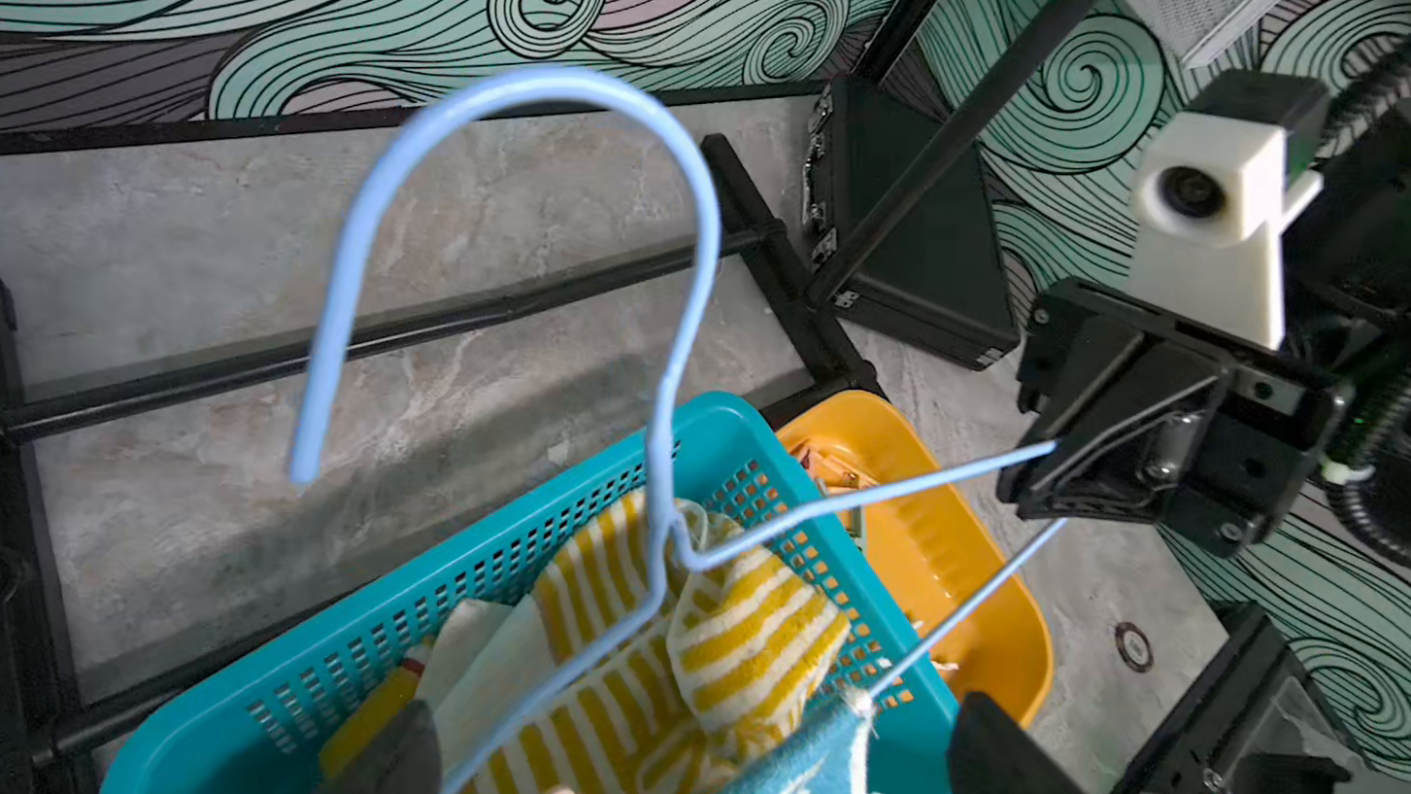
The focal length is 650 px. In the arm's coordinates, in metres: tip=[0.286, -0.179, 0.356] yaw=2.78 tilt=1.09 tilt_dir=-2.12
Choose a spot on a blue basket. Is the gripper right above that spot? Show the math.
Blue basket: pixel (214, 777)
Where the gripper would land: (502, 780)
Offset right in the image ≈ -0.119 m
Offset up in the image ≈ 0.001 m
Image right, in the arm's axes = (cos(yaw), sin(yaw)) = (cos(2.78), sin(2.78)) = (-0.935, 0.354)
Image up, in the arm's axes = (-sin(yaw), cos(yaw)) = (-0.354, -0.935)
Move = offset right × image right + offset up × image up = -0.119 × (-0.935, 0.354) + 0.001 × (-0.354, -0.935) = (0.111, -0.043) m
Goal = tip + move = (0.286, -0.179) + (0.111, -0.043) = (0.397, -0.222) m
Distance to move = √(0.111² + (-0.043)²) = 0.119 m
Lined up (within 0.02 m)? 0.119 ≥ 0.02, so no
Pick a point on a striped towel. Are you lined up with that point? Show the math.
Striped towel: pixel (692, 701)
Where the gripper would land: (502, 780)
Offset right in the image ≈ 0.075 m
Offset up in the image ≈ 0.028 m
Image right, in the arm's axes = (cos(yaw), sin(yaw)) = (cos(2.78), sin(2.78)) = (-0.935, 0.354)
Image up, in the arm's axes = (-sin(yaw), cos(yaw)) = (-0.354, -0.935)
Move = offset right × image right + offset up × image up = 0.075 × (-0.935, 0.354) + 0.028 × (-0.354, -0.935) = (-0.080, 0.000) m
Goal = tip + move = (0.286, -0.179) + (-0.080, 0.000) = (0.206, -0.179) m
Distance to move = √((-0.080)² + 0.000²) = 0.080 m
Lined up (within 0.02 m)? 0.080 ≥ 0.02, so no
